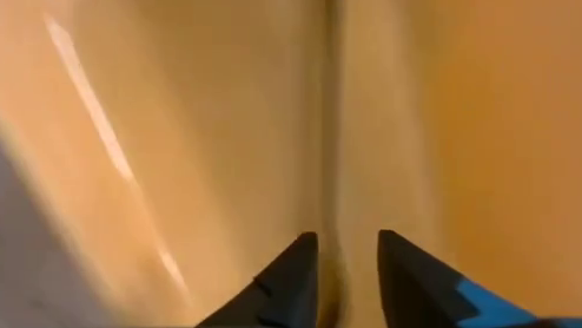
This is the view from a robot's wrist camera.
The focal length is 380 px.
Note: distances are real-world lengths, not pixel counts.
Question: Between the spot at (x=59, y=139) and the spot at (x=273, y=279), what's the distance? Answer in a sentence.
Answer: Going straight from the spot at (x=59, y=139) to the spot at (x=273, y=279) covers 8.0cm.

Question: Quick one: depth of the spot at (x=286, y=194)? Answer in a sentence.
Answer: From the lens, the spot at (x=286, y=194) is about 14.4cm away.

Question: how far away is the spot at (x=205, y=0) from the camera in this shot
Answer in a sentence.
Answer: Relative to the camera, the spot at (x=205, y=0) sits at a depth of 12.4cm.

